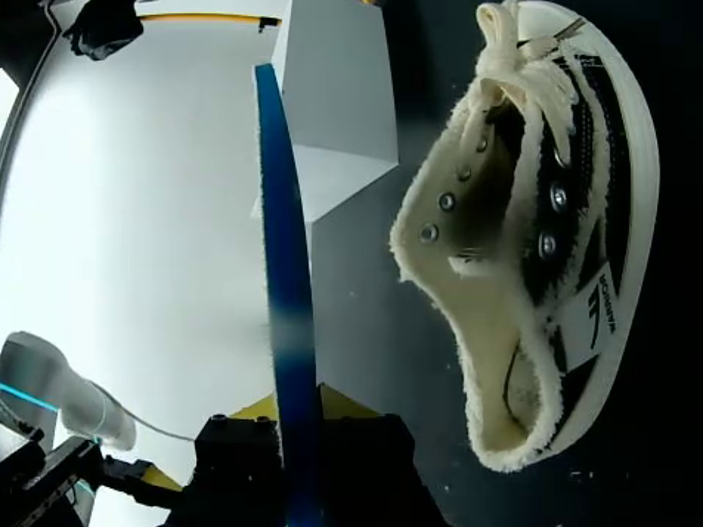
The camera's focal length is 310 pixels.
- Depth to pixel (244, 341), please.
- Approximately 1.462 metres
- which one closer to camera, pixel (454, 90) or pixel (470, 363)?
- Pixel (470, 363)
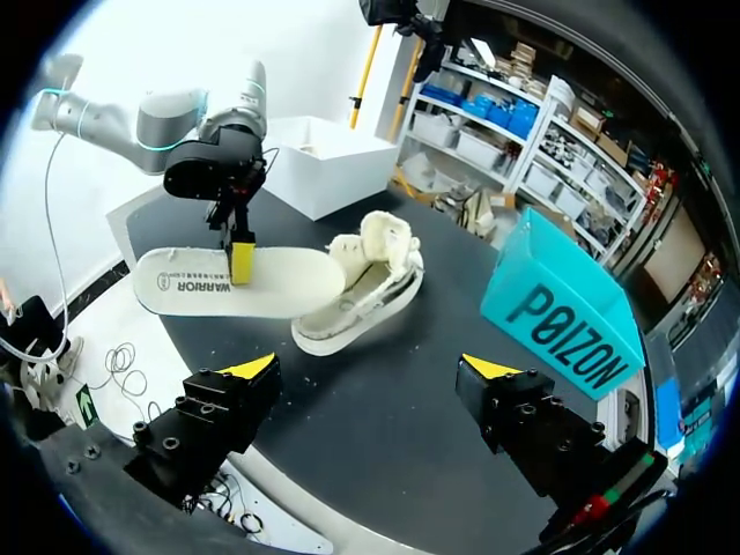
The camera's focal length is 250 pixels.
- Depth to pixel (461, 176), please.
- Approximately 2.203 metres
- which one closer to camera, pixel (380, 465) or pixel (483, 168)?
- Pixel (380, 465)
